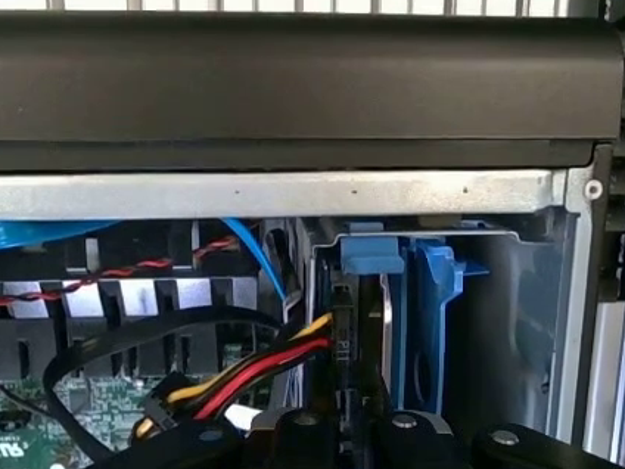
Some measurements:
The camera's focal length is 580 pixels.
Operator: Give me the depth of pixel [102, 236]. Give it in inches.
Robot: 8.0 inches.
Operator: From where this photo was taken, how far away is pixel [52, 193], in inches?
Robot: 5.3 inches.
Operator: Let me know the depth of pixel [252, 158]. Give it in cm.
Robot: 13.8 centimetres.
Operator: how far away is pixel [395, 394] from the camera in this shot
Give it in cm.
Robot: 21.2 centimetres.
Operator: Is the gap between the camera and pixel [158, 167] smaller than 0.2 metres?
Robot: Yes.
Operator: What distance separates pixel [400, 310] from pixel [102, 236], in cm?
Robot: 10.9 centimetres.
